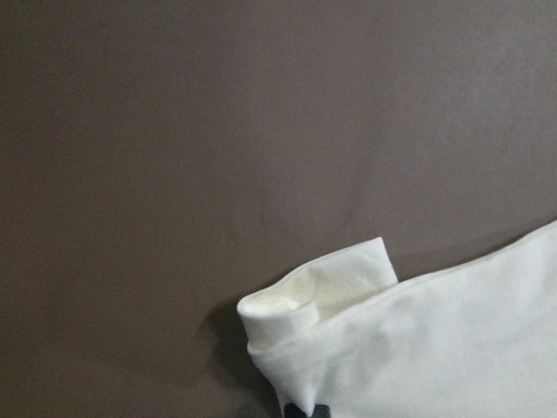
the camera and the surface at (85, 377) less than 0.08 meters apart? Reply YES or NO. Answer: NO
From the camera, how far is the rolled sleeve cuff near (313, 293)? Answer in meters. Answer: I'd say 0.159 meters.
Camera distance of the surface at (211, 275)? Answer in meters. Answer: The surface at (211, 275) sits about 0.158 meters away.
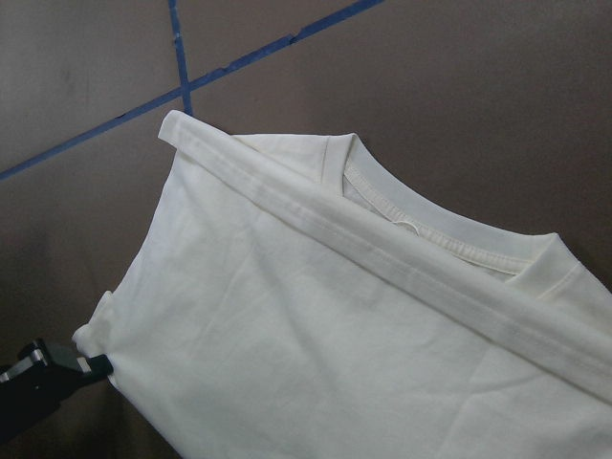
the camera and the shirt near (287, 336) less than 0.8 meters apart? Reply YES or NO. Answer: YES
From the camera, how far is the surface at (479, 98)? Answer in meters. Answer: I'd say 0.322 meters.
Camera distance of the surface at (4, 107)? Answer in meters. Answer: The surface at (4, 107) sits about 0.595 meters away.
